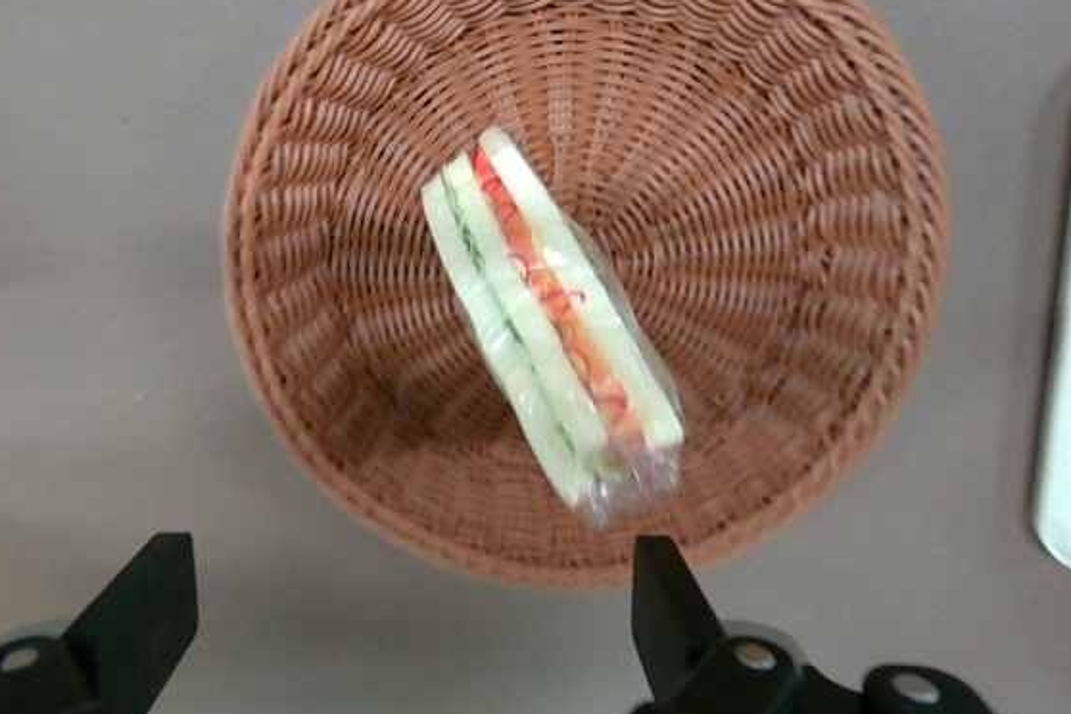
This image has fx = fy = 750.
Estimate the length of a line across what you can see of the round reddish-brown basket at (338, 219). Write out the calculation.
True span ≈ 29.2 cm
Edges: (231, 321), (939, 148)
Apparent span = √((939 − 231)² + (321 − 148)²) = 729 px
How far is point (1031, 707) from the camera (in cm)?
42.1
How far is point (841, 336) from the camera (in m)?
0.328
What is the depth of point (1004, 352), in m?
0.364
